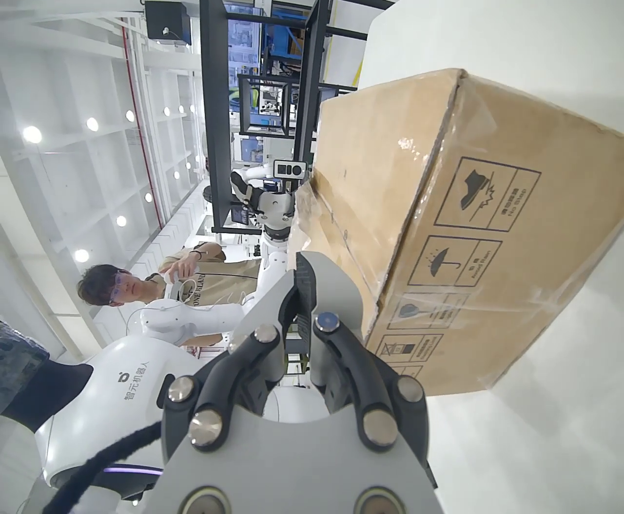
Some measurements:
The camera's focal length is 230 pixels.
Can you tell how far the spot at x=493, y=210 is from the camera (centimetres)?
Answer: Depth: 12.4 centimetres.
Which is closer: the spot at x=272, y=360, the spot at x=479, y=132?
Answer: It's the spot at x=272, y=360.
Which lies at a shorter distance from the camera: the spot at x=338, y=189 or the spot at x=411, y=461?
Answer: Pretty sure it's the spot at x=411, y=461.
